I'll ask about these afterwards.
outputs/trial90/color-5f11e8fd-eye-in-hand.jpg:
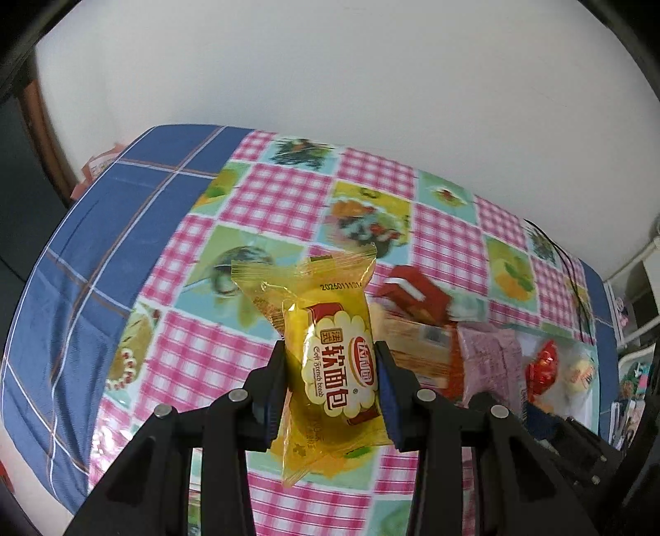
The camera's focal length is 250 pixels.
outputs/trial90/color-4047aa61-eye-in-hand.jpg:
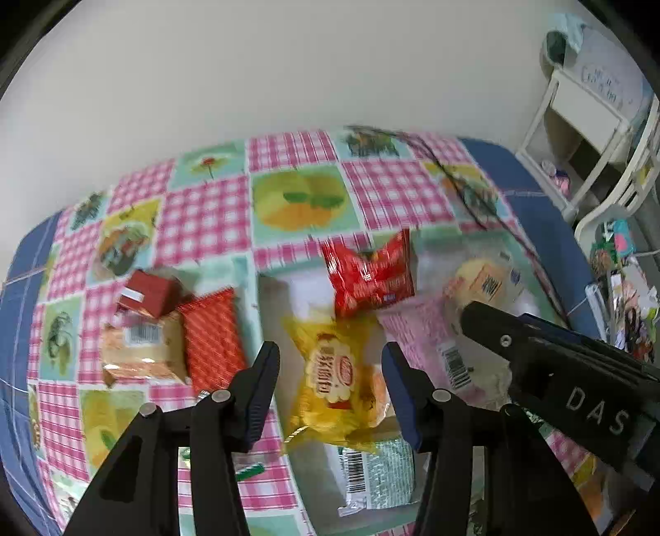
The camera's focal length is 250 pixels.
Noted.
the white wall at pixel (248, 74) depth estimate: 25cm.
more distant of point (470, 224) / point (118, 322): Point (470, 224).
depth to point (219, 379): 18cm.
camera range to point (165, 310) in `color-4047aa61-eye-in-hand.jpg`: 20cm.
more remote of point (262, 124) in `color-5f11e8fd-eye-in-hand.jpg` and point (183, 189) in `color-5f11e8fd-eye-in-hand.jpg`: Point (262, 124) in `color-5f11e8fd-eye-in-hand.jpg`.
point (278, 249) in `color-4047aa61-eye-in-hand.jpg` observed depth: 25cm.
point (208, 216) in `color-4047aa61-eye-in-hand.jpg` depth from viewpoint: 27cm.
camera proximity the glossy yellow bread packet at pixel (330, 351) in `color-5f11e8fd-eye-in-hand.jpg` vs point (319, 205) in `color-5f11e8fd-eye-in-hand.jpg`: The glossy yellow bread packet at pixel (330, 351) in `color-5f11e8fd-eye-in-hand.jpg`.
